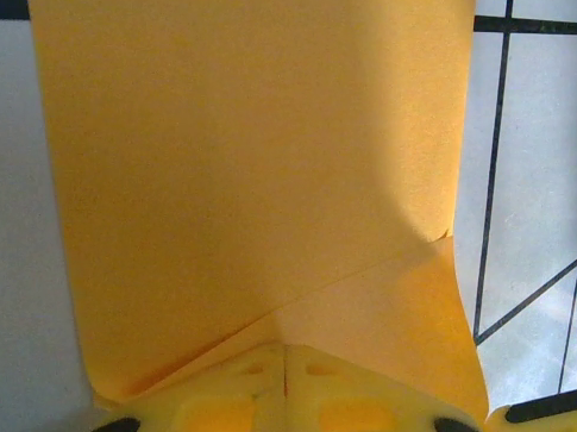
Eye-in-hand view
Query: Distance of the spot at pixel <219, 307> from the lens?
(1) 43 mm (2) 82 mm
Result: 2
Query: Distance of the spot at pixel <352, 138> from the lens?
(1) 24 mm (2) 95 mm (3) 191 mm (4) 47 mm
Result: 2
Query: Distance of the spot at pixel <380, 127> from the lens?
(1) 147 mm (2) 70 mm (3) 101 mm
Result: 3
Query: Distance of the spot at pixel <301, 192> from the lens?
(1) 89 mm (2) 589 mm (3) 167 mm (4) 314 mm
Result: 1
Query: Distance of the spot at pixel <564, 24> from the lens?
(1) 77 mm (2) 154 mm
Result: 2
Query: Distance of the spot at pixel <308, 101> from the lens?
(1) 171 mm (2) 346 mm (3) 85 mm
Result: 3
